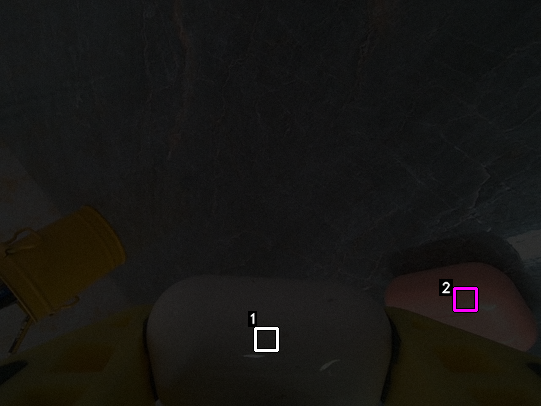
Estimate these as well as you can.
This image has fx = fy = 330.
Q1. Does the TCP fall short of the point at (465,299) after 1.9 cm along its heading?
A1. yep

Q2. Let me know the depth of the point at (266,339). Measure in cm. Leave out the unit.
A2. 6.8

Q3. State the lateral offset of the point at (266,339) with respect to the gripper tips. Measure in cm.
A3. 0.2 to the left

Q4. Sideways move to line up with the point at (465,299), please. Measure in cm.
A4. 8.1 to the right

